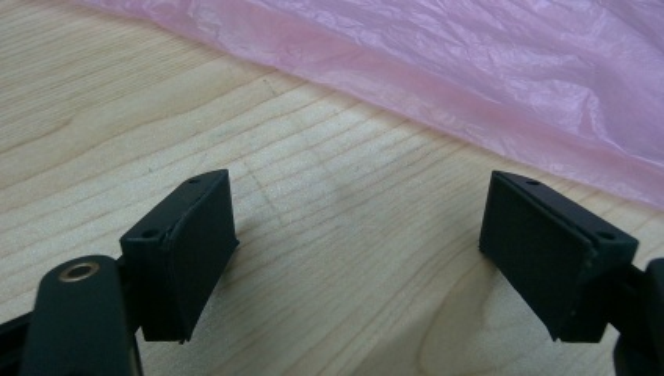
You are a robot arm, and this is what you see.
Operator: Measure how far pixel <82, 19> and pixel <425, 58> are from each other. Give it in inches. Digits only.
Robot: 6.0
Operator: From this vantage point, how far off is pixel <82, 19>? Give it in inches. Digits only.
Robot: 5.9
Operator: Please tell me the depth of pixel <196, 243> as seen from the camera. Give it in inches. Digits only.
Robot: 2.8
